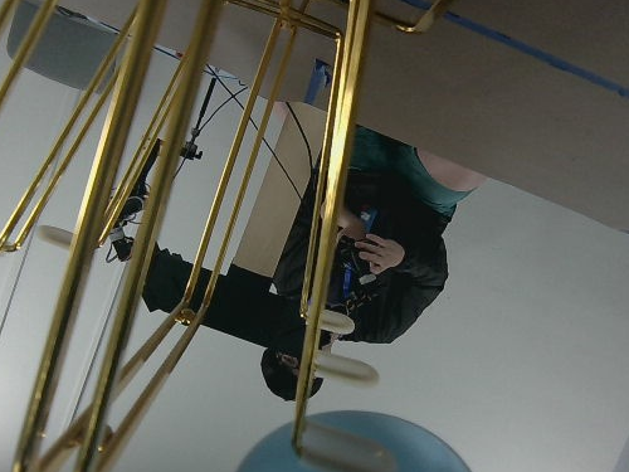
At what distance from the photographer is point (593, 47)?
0.240 meters

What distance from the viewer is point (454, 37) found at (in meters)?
0.287

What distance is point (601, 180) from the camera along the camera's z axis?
0.476m

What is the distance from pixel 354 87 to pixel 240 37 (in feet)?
1.158

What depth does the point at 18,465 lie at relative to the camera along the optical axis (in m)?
0.115

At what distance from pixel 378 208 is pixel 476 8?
1368 millimetres

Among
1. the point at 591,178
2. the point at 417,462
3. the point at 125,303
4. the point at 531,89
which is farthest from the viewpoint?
the point at 591,178

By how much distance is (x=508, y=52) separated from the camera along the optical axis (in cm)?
28.0

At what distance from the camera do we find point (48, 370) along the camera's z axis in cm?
11.2

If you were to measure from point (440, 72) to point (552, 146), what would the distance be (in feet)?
0.409

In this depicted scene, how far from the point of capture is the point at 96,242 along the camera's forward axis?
0.362ft

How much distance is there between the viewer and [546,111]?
1.145 ft

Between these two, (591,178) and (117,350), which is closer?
(117,350)

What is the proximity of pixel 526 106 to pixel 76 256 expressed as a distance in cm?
31.2

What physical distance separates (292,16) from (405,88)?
0.168m

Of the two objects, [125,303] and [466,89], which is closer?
[125,303]

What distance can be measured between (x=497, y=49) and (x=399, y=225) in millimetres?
1353

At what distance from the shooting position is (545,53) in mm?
266

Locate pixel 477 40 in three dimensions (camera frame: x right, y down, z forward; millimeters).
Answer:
(77, -92, 281)

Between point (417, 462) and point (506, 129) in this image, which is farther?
point (506, 129)

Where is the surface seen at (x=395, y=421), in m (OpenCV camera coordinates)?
(0.028, 0.064, 0.200)

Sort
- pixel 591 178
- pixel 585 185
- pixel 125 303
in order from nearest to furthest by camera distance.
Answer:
pixel 125 303 < pixel 591 178 < pixel 585 185

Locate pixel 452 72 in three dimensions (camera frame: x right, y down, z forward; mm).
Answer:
(80, -95, 343)
